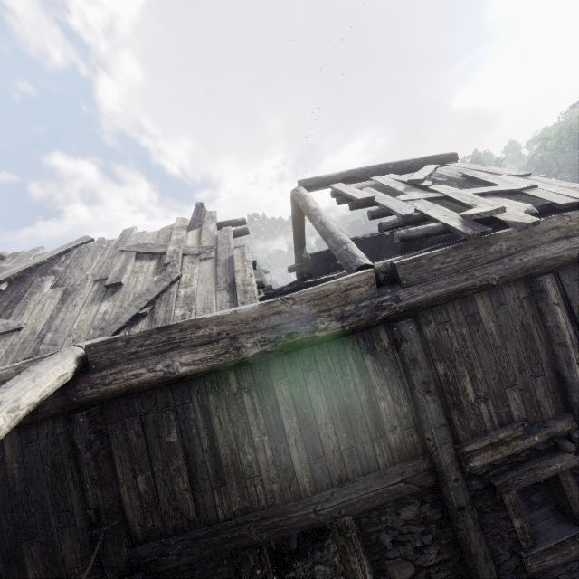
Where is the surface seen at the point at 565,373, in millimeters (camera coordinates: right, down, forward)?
(4292, 1300, 4496)

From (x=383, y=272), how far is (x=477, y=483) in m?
3.46

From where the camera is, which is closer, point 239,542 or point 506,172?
point 239,542

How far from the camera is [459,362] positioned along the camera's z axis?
14.6 feet

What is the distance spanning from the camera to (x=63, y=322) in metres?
5.58

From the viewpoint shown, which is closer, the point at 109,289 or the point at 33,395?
the point at 33,395

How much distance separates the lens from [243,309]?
434 centimetres

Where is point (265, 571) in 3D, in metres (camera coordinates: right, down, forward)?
(-0.34, 4.03, 4.14)

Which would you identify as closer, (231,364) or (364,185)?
(231,364)

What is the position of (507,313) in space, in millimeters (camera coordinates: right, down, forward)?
(3408, 376, 4535)

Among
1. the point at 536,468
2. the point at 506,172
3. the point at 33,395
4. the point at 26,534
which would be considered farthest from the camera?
the point at 506,172

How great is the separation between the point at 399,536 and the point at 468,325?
3283 mm

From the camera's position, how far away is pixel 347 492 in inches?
165

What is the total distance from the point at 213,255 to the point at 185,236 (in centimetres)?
144

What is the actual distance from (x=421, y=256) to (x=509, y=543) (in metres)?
4.51

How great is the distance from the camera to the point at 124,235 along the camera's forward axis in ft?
26.6

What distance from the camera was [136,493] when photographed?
159 inches

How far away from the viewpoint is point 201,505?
4.10 m

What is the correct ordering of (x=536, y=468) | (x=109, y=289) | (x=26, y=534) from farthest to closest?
(x=109, y=289) → (x=536, y=468) → (x=26, y=534)

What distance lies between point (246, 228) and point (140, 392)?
4.82m

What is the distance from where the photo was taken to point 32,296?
6.23 meters

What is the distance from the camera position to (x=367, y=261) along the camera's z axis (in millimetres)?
4945

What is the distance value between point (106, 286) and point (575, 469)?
9.01 metres
